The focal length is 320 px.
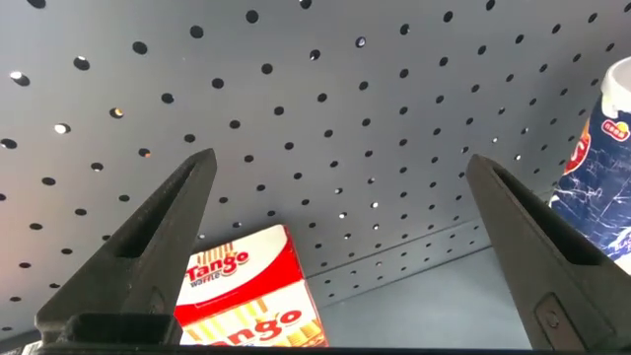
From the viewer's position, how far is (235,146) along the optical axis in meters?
0.182

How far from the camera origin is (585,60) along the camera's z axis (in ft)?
0.697

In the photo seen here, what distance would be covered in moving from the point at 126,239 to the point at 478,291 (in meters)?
0.311

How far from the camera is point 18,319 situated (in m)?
0.215

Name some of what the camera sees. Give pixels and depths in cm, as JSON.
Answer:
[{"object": "pegboard", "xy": [326, 89], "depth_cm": 17.5}]

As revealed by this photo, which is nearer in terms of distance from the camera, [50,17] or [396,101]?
[50,17]

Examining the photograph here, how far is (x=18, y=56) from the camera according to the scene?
0.127m

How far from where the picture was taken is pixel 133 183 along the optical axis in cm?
17.9

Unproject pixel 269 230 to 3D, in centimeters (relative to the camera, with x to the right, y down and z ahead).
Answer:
(-3.0, 3.3, 21.4)

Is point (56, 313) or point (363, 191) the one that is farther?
point (363, 191)

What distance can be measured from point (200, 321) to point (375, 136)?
0.149 metres

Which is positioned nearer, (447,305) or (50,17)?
(50,17)

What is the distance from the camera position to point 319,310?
0.312 metres

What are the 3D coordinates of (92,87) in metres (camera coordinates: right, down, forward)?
(-0.098, -0.041, 0.141)

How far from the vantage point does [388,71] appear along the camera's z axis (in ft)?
0.587

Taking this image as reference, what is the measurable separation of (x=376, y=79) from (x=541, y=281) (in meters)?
0.129

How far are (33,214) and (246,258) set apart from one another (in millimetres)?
117

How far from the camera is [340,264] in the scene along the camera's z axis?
28.0 cm
